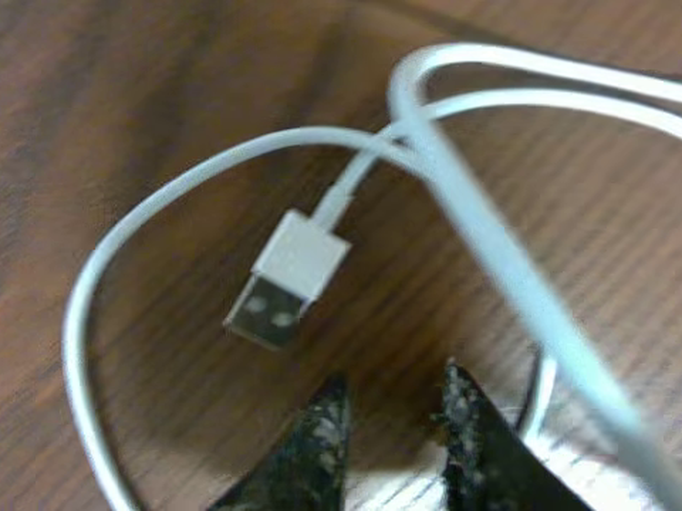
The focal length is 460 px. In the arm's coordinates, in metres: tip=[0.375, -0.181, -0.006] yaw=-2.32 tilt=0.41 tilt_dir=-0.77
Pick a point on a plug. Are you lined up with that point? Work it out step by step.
Plug: at (303, 253)
Spot straight below the gripper: (385, 415)
Offset right in the image ≈ -0.016 m
Offset up in the image ≈ 0.035 m
Image right, in the arm's axes = (cos(yaw), sin(yaw)) = (cos(-2.32), sin(-2.32)) = (-0.681, -0.732)
Image up, in the arm's axes = (-sin(yaw), cos(yaw)) = (0.732, -0.681)
Move = offset right × image right + offset up × image up = -0.016 × (-0.681, -0.732) + 0.035 × (0.732, -0.681) = (0.037, -0.012) m
New position = tip + move = (0.375, -0.181) + (0.037, -0.012) = (0.412, -0.193) m
Distance to move = √(0.037² + (-0.012)²) = 0.039 m
Lined up (within 0.02 m)? 0.039 ≥ 0.02, so no
